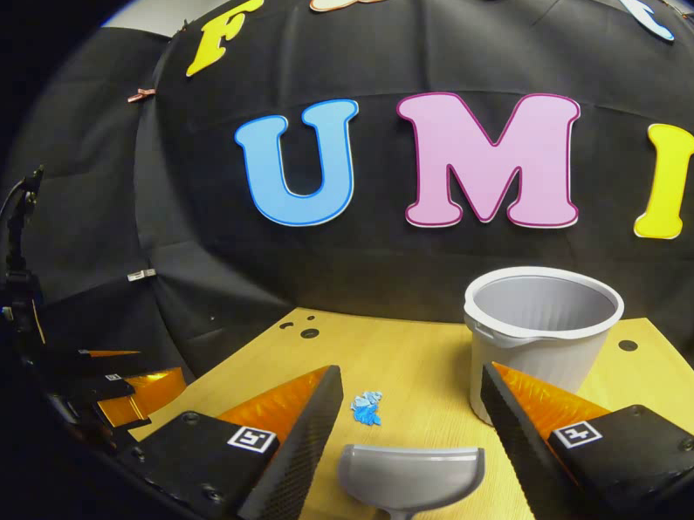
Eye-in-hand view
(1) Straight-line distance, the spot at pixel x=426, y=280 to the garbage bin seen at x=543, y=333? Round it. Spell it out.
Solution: forty-one centimetres
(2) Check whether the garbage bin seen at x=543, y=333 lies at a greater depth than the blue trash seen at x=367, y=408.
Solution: no
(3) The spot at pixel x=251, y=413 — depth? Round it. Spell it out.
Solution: ten centimetres
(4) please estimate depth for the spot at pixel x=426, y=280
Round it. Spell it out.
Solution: sixty-two centimetres
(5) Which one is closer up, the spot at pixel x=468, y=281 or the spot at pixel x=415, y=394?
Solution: the spot at pixel x=415, y=394
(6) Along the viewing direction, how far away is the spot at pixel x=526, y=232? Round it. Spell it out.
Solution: forty-seven centimetres
